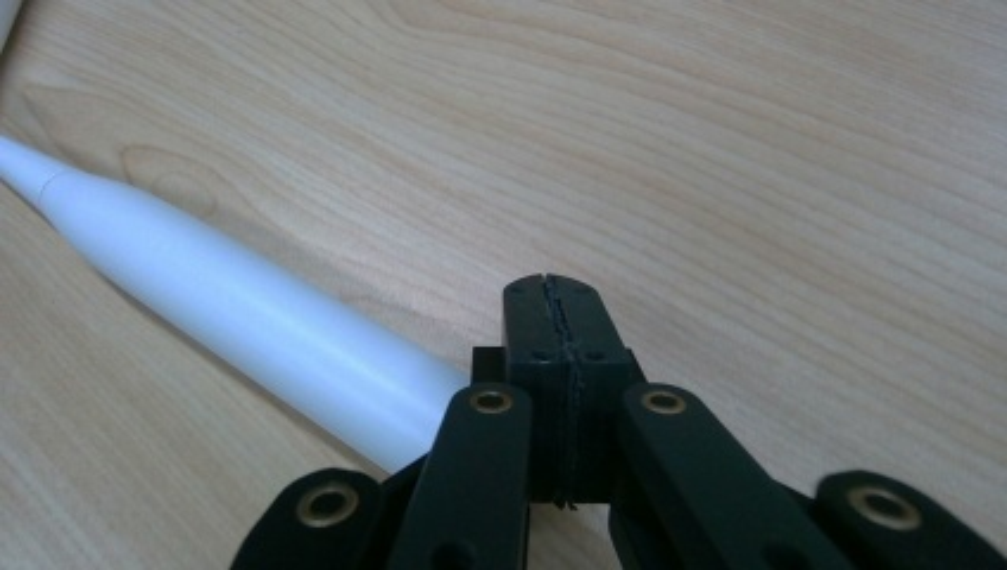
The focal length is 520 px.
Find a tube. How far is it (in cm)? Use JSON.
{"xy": [355, 376], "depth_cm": 9.6}
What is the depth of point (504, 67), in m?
0.168
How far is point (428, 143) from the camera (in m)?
0.156
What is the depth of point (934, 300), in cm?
12.4
